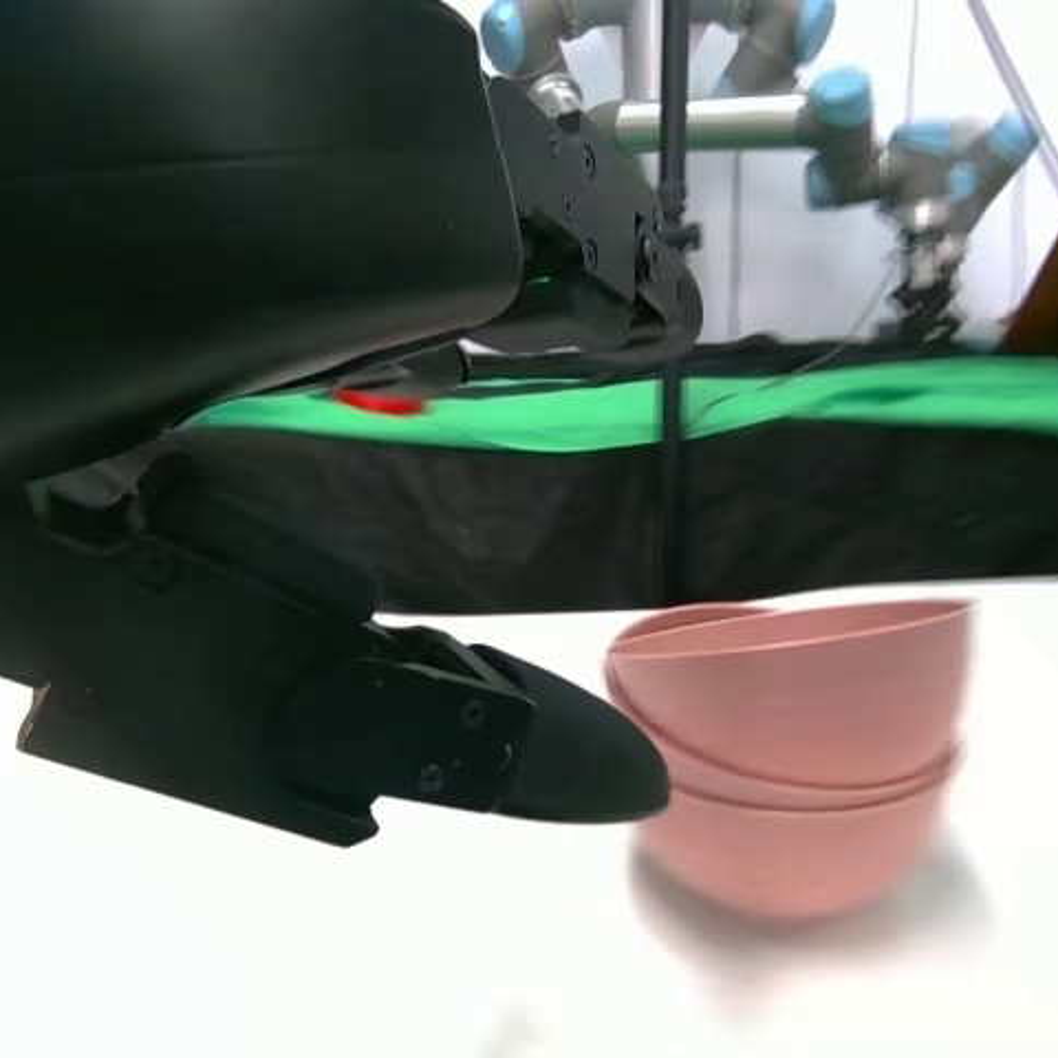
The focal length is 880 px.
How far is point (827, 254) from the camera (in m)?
1.884
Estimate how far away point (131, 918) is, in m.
0.282
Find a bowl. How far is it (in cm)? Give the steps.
Position in the image: (779, 865)
Edge pixels: (658, 863), (928, 841)
Apparent span = √((928 − 658)² + (863 − 841)²) = 271 px
True span ≈ 7.9 cm
Depth = focal length × true span ÷ apparent span = 880 × 7.9 ÷ 271 = 25.7 cm
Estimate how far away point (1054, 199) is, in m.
1.607
